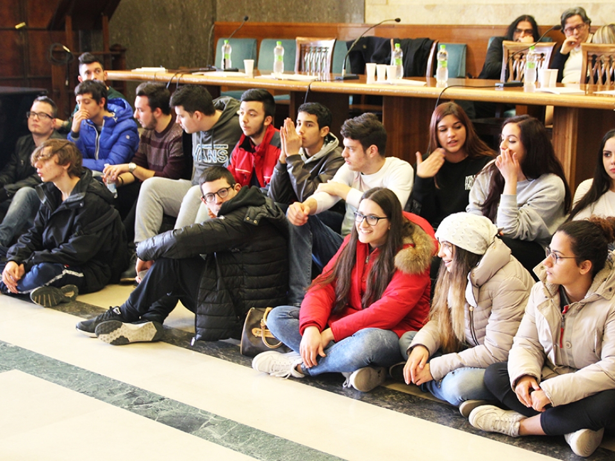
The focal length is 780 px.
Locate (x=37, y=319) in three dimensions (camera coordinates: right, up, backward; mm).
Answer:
(-1260, -417, -3654)

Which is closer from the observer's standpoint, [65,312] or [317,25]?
[65,312]

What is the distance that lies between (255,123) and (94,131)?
1.45 m

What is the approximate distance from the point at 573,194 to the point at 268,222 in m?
1.39

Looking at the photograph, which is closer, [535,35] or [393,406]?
[393,406]

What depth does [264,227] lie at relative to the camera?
11.0ft

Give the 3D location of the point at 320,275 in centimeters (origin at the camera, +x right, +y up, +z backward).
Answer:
(5, -17, -302)

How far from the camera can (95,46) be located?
25.8ft

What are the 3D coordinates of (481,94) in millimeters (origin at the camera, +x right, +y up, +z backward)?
(859, 672, -3856)

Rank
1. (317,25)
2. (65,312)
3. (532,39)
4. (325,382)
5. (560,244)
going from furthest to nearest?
(317,25) → (532,39) → (65,312) → (325,382) → (560,244)

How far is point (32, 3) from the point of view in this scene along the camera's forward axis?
23.8ft

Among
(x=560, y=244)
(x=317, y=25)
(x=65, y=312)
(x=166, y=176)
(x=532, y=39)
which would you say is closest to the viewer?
(x=560, y=244)

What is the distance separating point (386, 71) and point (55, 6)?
12.7ft

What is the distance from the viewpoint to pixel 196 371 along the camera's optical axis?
3.00 meters

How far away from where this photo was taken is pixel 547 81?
4.03 metres

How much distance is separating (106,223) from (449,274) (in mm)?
2019

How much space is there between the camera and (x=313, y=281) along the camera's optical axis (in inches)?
119

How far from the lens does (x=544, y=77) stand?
13.3ft

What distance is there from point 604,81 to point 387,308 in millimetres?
2973

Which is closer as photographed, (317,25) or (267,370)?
(267,370)

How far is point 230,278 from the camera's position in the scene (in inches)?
130

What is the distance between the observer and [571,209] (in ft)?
10.2

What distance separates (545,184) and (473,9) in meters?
4.78
